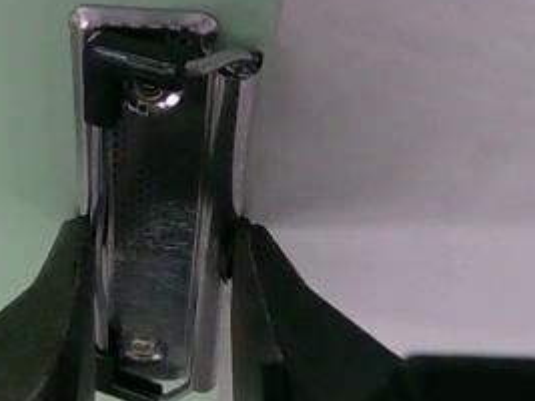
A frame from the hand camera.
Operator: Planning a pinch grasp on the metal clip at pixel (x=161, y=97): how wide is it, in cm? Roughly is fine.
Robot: roughly 3 cm
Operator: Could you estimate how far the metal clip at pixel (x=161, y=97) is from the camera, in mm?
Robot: Depth: 123 mm.
